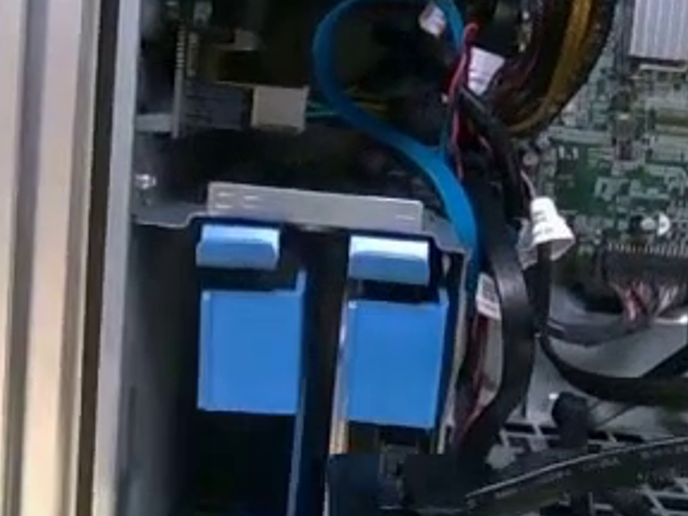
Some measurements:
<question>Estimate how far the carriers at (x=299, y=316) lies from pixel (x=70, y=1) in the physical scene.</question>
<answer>0.201 metres</answer>
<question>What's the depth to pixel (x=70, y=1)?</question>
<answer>0.340 metres</answer>
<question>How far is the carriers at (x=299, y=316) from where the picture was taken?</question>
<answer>0.197 metres</answer>
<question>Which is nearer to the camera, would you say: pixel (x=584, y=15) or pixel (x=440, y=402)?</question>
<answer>Pixel (x=440, y=402)</answer>
